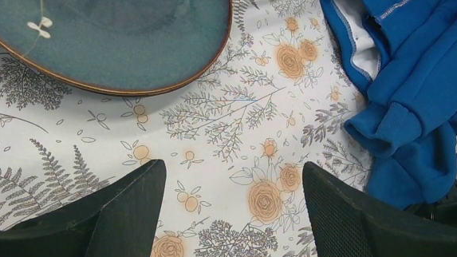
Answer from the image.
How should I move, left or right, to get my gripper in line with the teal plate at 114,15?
Left.
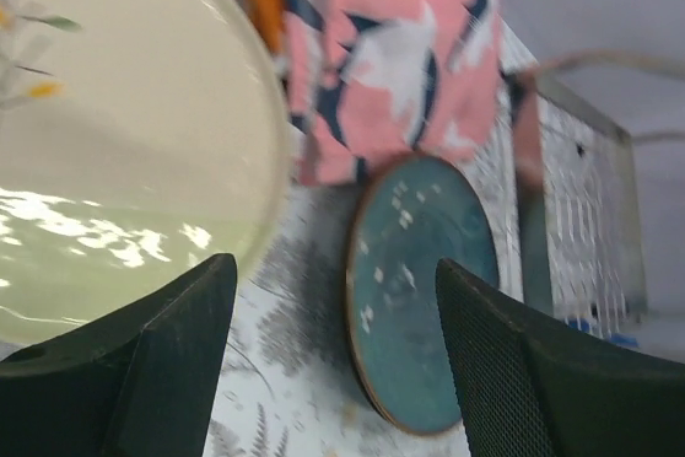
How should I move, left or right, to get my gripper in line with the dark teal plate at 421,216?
Right.
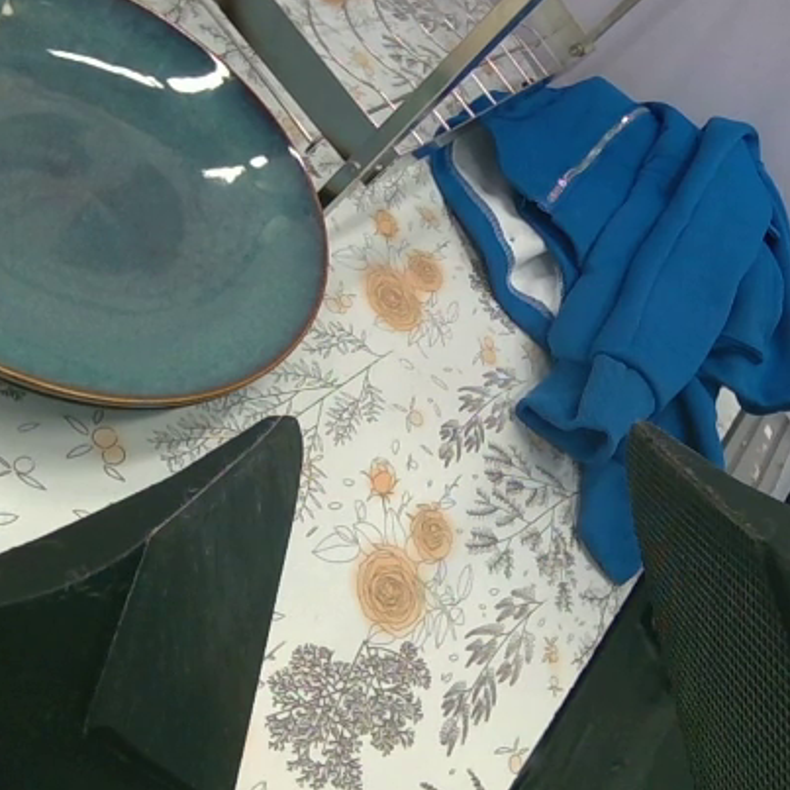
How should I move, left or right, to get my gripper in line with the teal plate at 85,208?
Left.
